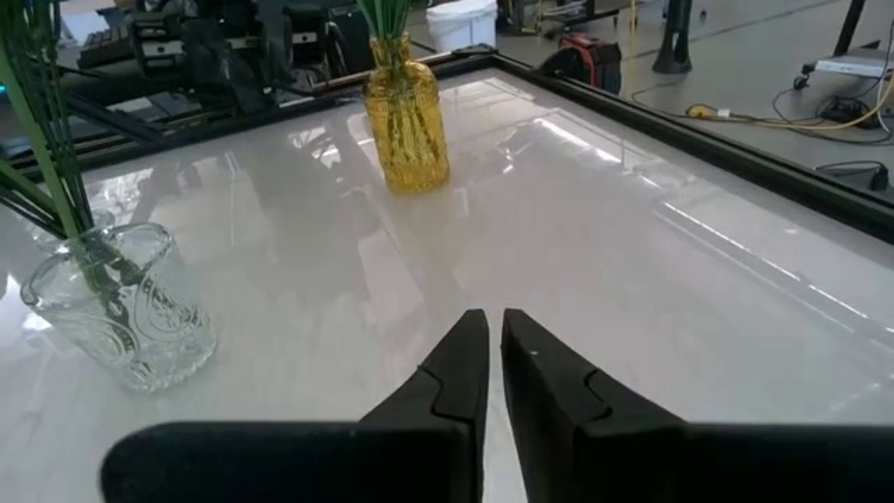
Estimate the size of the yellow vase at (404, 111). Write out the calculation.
Actual size ≈ 12.6 cm
Edge pixels: (393, 39), (416, 191)
Apparent size = √((416 − 393)² + (191 − 39)²) = 154 px
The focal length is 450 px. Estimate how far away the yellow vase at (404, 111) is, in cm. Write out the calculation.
Distance = focal length × actual size ÷ apparent size = 450 × 12.6 ÷ 154 = 36.8 cm
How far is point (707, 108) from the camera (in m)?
2.789
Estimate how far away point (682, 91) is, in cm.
306.8
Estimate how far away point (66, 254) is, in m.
0.221
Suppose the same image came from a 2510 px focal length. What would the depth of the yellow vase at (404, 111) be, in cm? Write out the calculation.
Distance = focal length × actual size ÷ apparent size = 2510 × 12.6 ÷ 154 = 205.4 cm
